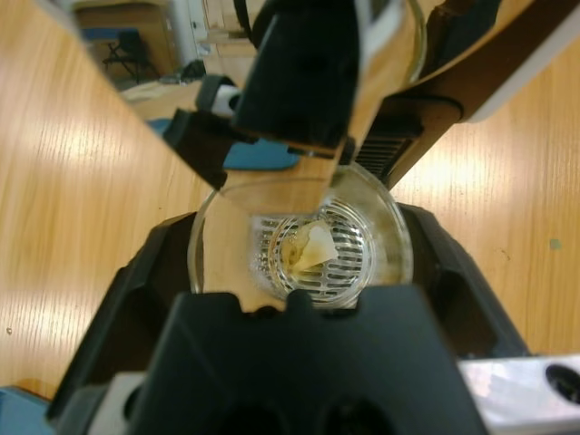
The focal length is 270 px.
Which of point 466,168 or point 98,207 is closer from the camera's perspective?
point 466,168

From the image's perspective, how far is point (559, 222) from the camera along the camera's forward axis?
0.566ft

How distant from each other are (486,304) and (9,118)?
0.375 metres

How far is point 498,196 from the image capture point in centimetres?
18.1

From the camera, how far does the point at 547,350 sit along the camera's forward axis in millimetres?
162

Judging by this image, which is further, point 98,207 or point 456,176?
point 98,207

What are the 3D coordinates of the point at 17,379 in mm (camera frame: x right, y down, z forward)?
(-228, 135, 211)

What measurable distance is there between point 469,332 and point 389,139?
0.061 meters

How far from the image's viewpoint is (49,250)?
0.223 metres

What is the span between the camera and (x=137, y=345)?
0.075 meters

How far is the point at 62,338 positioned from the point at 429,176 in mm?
308

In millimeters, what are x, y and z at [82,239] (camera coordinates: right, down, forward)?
(-168, 18, 220)

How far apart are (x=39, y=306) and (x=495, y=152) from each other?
0.369 m

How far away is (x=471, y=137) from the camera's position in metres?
0.189

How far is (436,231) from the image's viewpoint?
0.298 ft

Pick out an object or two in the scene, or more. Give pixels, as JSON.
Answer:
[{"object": "cup", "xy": [300, 243]}]

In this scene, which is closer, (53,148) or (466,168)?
(466,168)

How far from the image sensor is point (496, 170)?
0.602 feet
